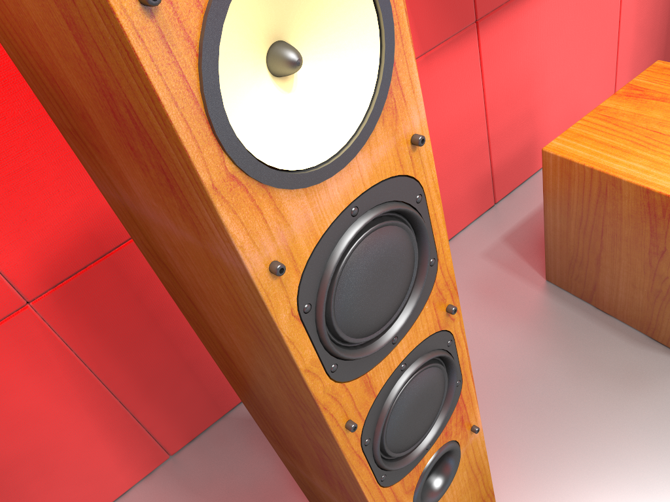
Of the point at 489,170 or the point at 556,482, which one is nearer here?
the point at 556,482

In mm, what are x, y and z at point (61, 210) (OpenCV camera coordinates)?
(-410, -60, 869)

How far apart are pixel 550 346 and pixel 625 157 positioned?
1.33ft

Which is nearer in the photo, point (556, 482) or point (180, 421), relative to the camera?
point (556, 482)

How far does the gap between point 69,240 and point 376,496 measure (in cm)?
60

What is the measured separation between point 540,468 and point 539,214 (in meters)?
0.67

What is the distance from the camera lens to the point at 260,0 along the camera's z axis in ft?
1.12

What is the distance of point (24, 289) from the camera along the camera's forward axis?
0.89m

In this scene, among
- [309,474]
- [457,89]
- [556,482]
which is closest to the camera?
[309,474]

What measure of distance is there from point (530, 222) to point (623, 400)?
1.71ft

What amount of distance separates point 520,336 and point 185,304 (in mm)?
827

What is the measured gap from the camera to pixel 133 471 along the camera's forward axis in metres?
1.18

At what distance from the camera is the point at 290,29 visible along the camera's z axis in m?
0.38

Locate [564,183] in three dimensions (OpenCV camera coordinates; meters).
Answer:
(0.43, -0.13, 1.08)

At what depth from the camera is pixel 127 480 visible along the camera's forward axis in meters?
1.18

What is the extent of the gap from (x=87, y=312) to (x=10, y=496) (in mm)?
381

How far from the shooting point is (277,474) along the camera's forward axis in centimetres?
114

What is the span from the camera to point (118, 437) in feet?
3.68

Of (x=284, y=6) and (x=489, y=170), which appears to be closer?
(x=284, y=6)

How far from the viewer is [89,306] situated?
97 cm

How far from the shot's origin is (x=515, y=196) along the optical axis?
60.5 inches

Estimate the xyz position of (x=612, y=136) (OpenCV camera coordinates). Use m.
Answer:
(0.50, -0.21, 1.04)

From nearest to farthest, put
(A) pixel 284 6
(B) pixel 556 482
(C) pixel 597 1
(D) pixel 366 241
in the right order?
(A) pixel 284 6 < (D) pixel 366 241 < (B) pixel 556 482 < (C) pixel 597 1
